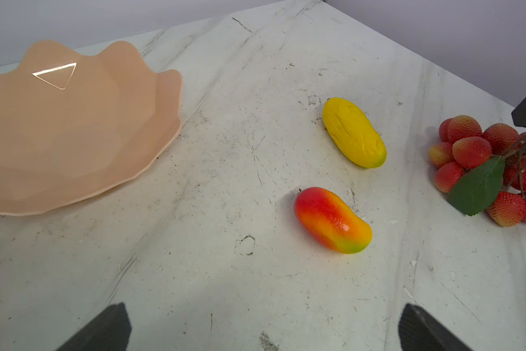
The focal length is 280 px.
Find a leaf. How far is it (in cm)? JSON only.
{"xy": [472, 194], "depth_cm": 32.0}
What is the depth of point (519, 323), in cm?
26.5
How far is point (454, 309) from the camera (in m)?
0.267
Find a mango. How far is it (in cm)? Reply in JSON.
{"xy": [356, 136], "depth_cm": 34.8}
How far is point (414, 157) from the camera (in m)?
0.394
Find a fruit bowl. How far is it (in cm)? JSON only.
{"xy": [46, 133], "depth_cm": 32.9}
